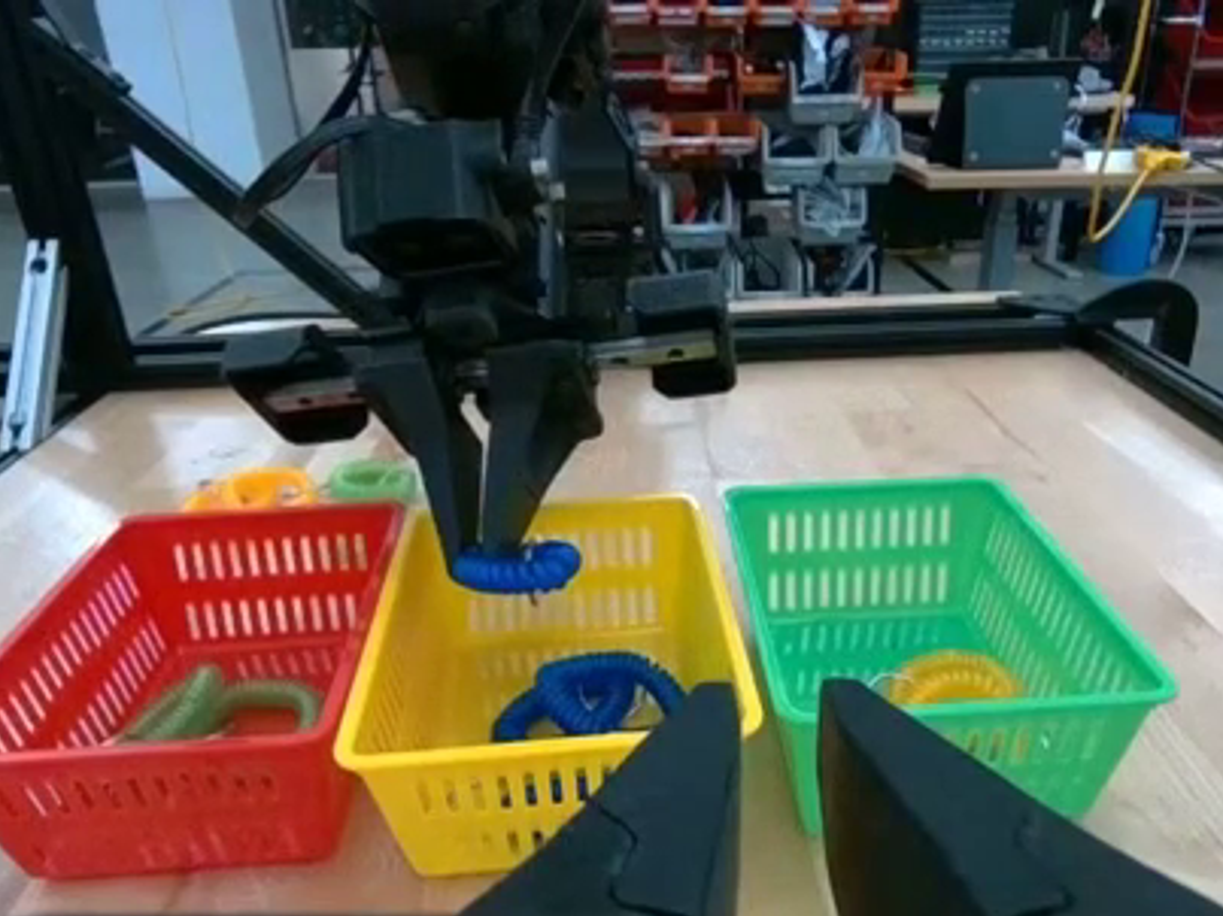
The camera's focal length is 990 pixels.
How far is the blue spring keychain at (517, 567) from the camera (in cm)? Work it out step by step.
Physical size: about 4.0 cm
Endpoints: (453, 567), (578, 567)
Size in pixels = 578 - 453 = 125 px
Distance from the camera = focal length * physical size / size in pixels = 990 * 4.0 / 125 = 31.7 cm
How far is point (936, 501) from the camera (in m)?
0.39
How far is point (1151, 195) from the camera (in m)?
2.19
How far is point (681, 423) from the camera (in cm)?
60.8
